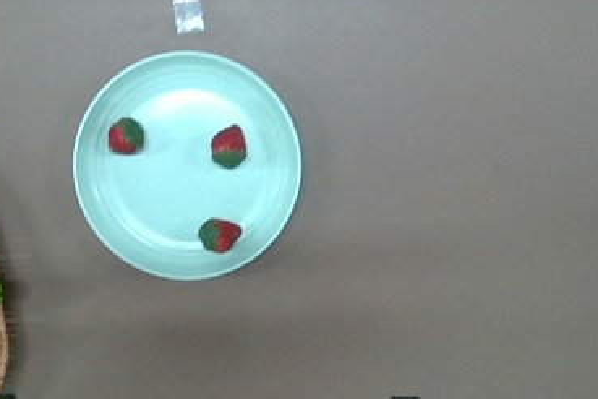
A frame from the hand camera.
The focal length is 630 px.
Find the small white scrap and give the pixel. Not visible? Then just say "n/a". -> (x=190, y=15)
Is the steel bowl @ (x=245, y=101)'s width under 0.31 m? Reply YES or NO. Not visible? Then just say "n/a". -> n/a
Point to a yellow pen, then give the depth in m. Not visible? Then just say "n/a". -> n/a
